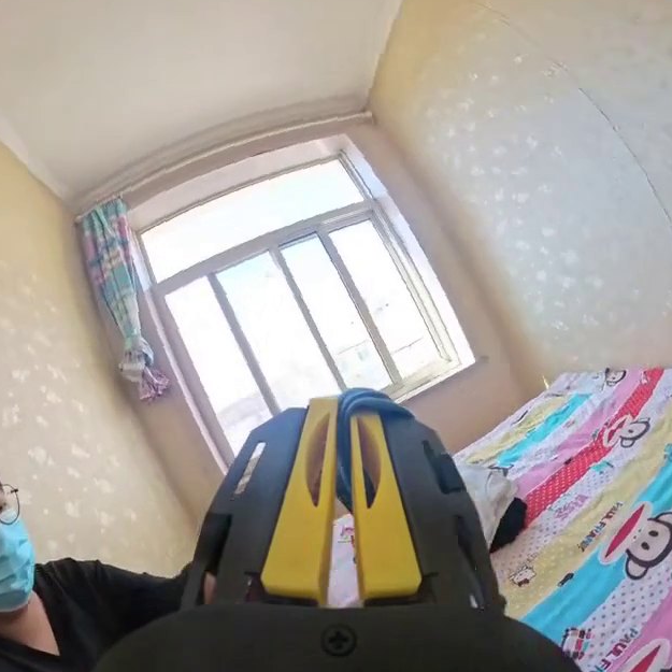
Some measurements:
When the surface at column 363, row 170 and the surface at column 87, row 463 are compared by camera distance, the farther is the surface at column 363, row 170.
From the camera's viewpoint, the closer of the surface at column 460, row 189 and the surface at column 424, row 315 is the surface at column 460, row 189.
Relative to the camera, the surface at column 359, row 346 sits at a depth of 217 centimetres.
Of the surface at column 460, row 297 and the surface at column 102, row 441, the one nearer the lens is the surface at column 102, row 441.
A string stretched from the surface at column 359, row 346 to the surface at column 460, row 297 would measure 82 centimetres.
